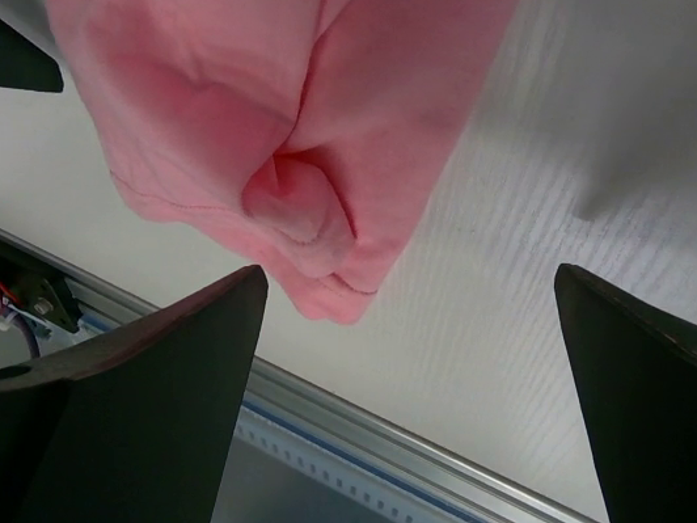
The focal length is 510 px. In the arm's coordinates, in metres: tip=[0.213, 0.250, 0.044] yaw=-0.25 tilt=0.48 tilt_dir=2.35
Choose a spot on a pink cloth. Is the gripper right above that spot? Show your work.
Pink cloth: pixel (278, 57)
Where the gripper would land: (451, 215)
Error right in the picture: about -0.048 m
Error up in the picture: about 0.054 m
Picture right, in the arm's axes = (cos(yaw), sin(yaw)) = (cos(-0.25), sin(-0.25)) = (0.969, -0.247)
Picture up, in the arm's axes = (-sin(yaw), cos(yaw)) = (0.247, 0.969)
Move = error right * picture right + error up * picture up = -0.048 * (0.969, -0.247) + 0.054 * (0.247, 0.969) = (-0.033, 0.064) m
New position = tip + move = (0.213, 0.250) + (-0.033, 0.064) = (0.180, 0.314) m
Distance to move = sqrt((-0.033)^2 + 0.064^2) = 0.072 m
Lined up (within 0.02 m)? 0.072 >= 0.02, so no
